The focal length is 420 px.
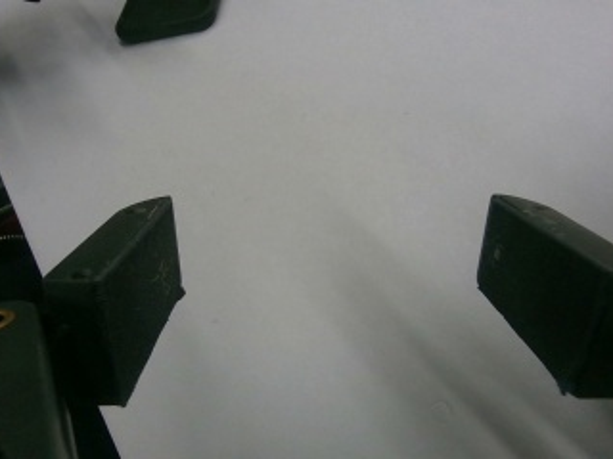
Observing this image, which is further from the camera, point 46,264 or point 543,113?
point 46,264

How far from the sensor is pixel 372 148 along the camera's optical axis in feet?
0.660

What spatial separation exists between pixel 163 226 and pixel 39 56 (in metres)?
0.326

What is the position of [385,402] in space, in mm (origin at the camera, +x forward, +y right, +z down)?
(143, 27, 59)

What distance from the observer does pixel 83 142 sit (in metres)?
0.257

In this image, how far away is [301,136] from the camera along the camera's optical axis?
21.6 cm

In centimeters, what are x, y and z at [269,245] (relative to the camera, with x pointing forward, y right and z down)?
(18.7, -1.7, 0.7)

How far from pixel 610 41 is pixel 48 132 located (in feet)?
1.067

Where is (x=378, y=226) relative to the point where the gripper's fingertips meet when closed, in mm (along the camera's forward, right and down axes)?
(66, 24, -8)

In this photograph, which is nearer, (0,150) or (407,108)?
(407,108)

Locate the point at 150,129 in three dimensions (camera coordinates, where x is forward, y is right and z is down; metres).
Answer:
(0.248, -0.094, -0.060)

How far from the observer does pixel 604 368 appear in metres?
0.076

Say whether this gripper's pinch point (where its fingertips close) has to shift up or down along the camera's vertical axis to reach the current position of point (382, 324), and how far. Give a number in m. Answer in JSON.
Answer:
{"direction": "down", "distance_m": 0.029}

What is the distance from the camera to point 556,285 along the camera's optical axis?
0.267ft

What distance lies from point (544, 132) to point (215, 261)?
0.514 feet

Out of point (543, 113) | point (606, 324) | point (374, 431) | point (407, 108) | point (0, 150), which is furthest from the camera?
point (0, 150)

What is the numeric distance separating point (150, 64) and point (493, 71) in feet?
0.712

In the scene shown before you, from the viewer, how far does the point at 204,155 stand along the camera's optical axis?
0.226 meters

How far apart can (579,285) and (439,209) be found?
102 mm

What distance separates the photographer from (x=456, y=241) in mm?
167

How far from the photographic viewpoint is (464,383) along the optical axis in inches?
5.52

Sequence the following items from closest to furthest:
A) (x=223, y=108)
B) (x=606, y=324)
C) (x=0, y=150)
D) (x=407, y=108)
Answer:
1. (x=606, y=324)
2. (x=407, y=108)
3. (x=223, y=108)
4. (x=0, y=150)

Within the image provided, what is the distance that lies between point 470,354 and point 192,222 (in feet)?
0.445

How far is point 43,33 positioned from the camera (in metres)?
0.344

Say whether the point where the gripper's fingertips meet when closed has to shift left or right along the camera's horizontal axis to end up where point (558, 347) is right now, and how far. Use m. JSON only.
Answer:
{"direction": "right", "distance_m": 0.042}

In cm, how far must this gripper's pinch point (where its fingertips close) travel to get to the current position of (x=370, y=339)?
5.7

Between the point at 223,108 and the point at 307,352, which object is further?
the point at 223,108
